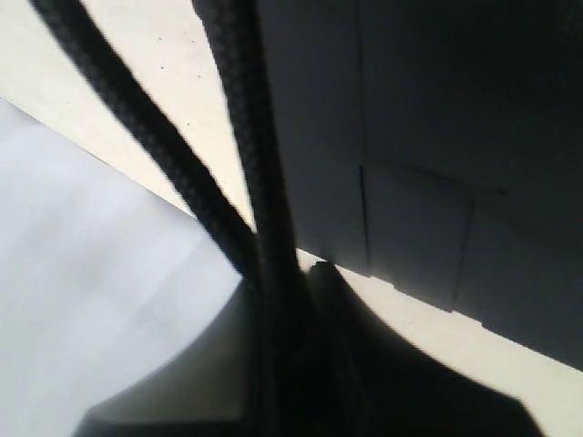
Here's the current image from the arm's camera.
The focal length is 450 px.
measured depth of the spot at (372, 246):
20.6 cm
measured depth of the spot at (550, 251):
14.7 cm
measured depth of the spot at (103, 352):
41.6 cm
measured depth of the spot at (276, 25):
14.1 cm
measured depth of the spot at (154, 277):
45.2 cm
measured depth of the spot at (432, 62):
12.0 cm
